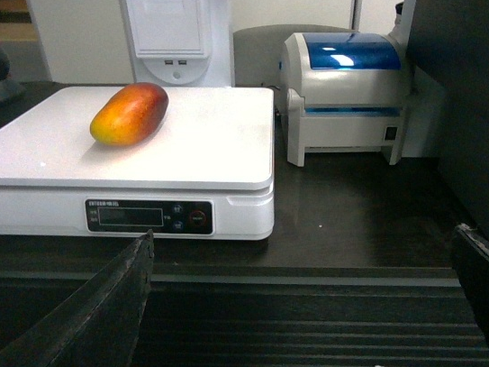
**Question:** distance from fingertips to the white scale seen at column 40, row 188?
**Answer:** 36.1 cm

**Question:** gripper to the mango seen at column 134, row 113: go left or go right?
**Answer:** left

**Question:** With 50 cm more along my pointing direction, would I still be short of the mango seen at column 134, row 113? (yes/no)
**Answer:** no

